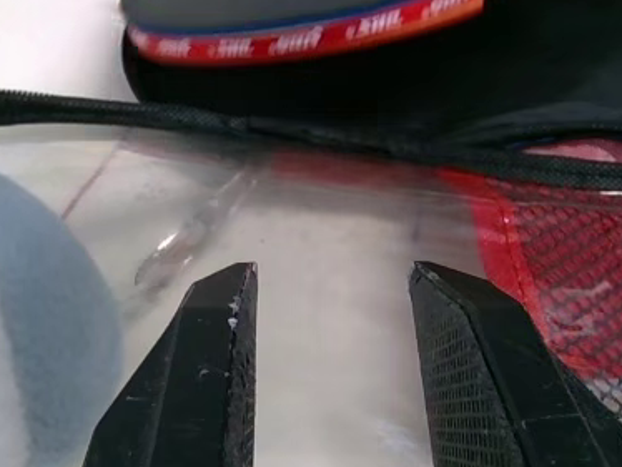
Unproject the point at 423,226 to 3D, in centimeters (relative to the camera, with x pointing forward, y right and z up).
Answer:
(20.3, 3.4, 0.2)

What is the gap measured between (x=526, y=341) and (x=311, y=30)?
0.152 meters

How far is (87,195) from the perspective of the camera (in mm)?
232

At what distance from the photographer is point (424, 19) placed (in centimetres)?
19.9

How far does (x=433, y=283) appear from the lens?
93mm

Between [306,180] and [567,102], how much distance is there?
8.8 centimetres

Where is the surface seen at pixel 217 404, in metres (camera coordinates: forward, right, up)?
(0.063, -0.009, -0.017)

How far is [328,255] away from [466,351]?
0.422ft

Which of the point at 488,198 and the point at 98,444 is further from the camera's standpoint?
the point at 488,198

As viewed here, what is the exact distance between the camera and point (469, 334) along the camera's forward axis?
7.5 centimetres

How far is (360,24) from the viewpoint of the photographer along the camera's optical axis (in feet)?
0.656

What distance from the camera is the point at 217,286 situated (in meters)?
0.085

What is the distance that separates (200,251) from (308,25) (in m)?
0.079

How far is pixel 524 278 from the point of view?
180 millimetres

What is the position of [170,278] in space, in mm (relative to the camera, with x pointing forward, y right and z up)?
(203, -44, -14)

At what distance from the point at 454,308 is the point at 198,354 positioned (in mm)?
32

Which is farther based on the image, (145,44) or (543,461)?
(145,44)

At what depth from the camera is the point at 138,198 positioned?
0.747 ft

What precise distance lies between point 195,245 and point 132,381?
14.6cm

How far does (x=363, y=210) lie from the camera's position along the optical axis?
21.1 centimetres
